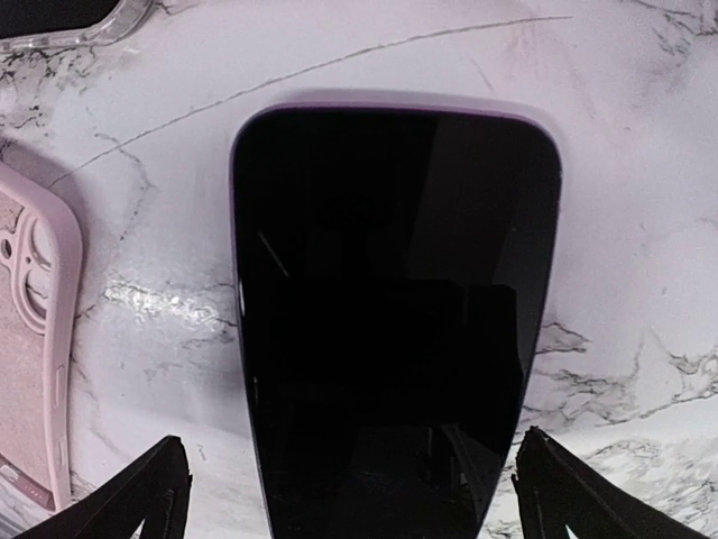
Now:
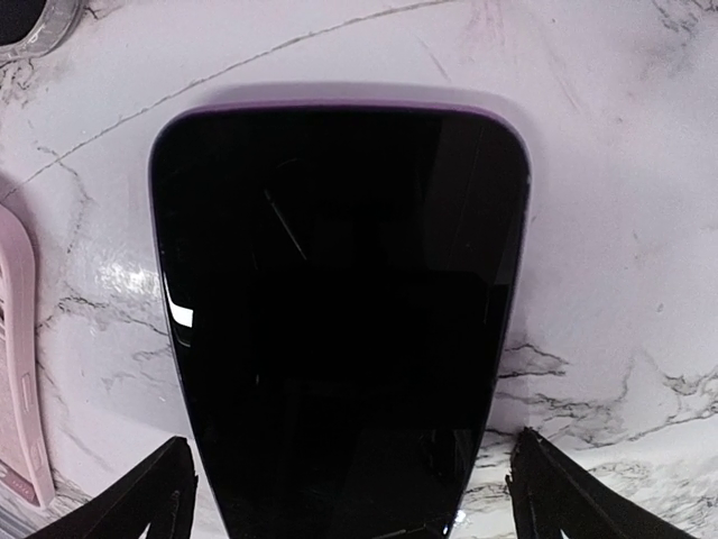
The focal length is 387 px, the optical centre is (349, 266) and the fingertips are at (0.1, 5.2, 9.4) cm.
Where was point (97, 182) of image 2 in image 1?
[161, 169]
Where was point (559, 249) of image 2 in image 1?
[579, 238]
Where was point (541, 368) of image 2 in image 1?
[566, 345]
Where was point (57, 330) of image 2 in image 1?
[98, 320]
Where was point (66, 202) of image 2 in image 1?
[124, 189]
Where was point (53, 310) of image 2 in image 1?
[96, 299]
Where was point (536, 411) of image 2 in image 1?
[561, 387]
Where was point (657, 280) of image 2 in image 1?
[661, 265]
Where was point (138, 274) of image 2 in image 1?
[198, 260]
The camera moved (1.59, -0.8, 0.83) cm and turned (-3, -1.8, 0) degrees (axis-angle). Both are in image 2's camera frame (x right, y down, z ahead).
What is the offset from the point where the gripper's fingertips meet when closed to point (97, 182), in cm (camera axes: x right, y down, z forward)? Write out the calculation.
Match in image 1: (161, 169)
Lens distortion: too large to triangulate
Depth ≈ 7.5 cm
Right of the camera ≈ -5.8 cm
Down from the camera ≈ -1.9 cm
Offset = (right, down, depth) − fingertips = (-5.8, -1.9, 7.5) − (0.1, 5.2, 9.4) = (-5.9, -7.1, -1.9) cm
Between the fingers? no
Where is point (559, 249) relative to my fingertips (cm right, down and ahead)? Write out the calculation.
Match in image 1: (579, 238)
Lens distortion: too large to triangulate
Depth ≈ 7.4 cm
Right of the camera ≈ 4.4 cm
Down from the camera ≈ -0.4 cm
Offset = (right, down, depth) − fingertips = (4.4, -0.4, 7.4) − (0.1, 5.2, 9.4) = (4.3, -5.6, -2.0) cm
Between the fingers? no
